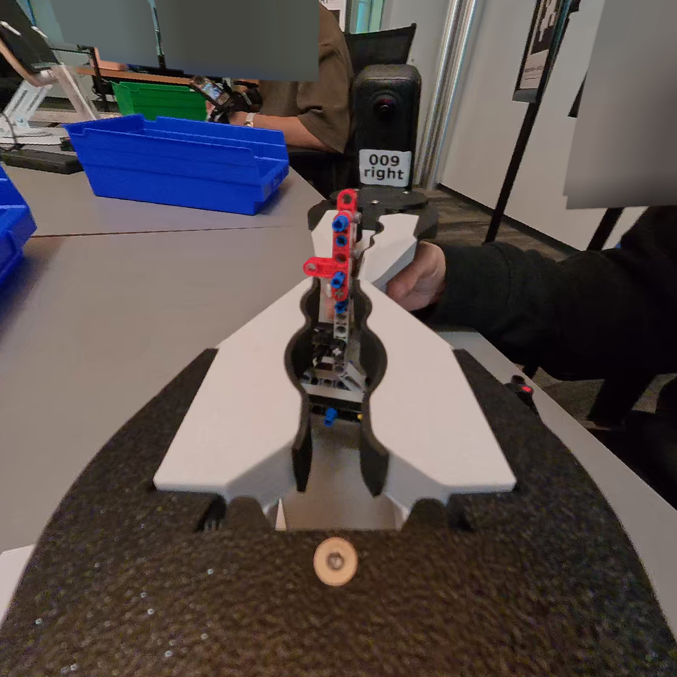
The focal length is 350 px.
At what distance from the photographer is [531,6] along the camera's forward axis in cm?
243.1

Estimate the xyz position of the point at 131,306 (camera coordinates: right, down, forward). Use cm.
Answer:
(-19.2, -3.1, 32.7)

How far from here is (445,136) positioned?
3397 millimetres

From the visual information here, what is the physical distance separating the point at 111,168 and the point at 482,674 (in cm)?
67.5

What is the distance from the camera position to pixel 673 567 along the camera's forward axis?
19.3 centimetres

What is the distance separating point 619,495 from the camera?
223 mm

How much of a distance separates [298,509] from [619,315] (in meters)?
0.345

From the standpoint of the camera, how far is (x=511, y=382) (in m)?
0.285

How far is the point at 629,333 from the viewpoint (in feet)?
1.117

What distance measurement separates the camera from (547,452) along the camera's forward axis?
7.1cm

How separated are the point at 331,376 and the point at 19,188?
2.244 ft

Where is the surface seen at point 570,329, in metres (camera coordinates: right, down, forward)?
(0.233, -0.011, 0.354)

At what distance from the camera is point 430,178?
3.599m

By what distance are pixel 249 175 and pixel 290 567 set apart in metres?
0.554

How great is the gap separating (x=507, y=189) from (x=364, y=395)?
0.883 metres

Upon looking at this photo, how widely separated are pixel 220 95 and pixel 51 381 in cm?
95.3

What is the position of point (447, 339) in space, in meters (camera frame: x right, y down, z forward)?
(0.105, -0.001, 0.341)

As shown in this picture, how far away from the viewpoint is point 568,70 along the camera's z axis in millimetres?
2279
